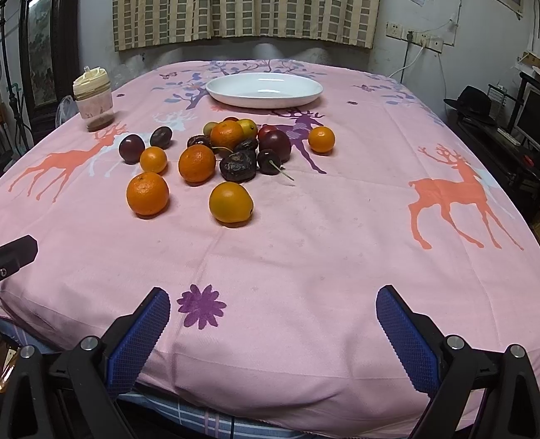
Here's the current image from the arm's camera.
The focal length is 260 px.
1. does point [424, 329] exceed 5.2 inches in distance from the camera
Nope
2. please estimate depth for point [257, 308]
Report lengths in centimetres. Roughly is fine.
16 centimetres
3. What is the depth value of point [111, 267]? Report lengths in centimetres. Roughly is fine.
19 centimetres
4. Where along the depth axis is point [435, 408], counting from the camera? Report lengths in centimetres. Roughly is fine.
4 centimetres
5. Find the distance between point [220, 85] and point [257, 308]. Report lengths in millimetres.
545 millimetres
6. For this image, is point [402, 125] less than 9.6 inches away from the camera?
Nope
